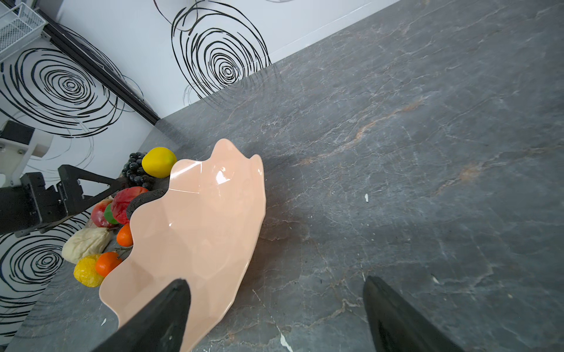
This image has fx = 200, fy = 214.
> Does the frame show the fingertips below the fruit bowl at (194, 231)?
yes
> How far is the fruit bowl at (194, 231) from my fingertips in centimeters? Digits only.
22.6
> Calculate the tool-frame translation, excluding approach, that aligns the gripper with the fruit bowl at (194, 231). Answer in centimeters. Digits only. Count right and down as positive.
[-11.4, 11.1]
